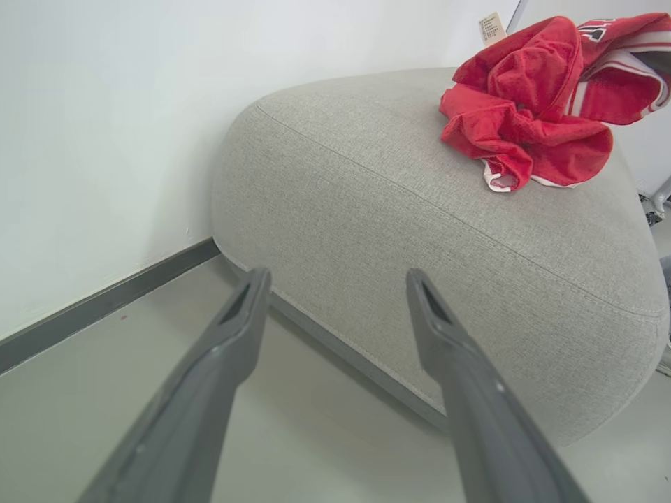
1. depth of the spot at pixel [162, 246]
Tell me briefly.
It's about 52.8 centimeters away.
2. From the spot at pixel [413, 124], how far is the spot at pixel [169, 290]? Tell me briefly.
The distance is about 46.1 centimeters.
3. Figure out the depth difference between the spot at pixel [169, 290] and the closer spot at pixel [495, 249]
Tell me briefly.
Approximately 24.0 centimeters.
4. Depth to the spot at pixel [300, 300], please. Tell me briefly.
Around 45.0 centimeters.
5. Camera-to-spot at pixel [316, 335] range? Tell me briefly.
Around 47.6 centimeters.
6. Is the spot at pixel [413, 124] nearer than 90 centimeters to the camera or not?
Yes
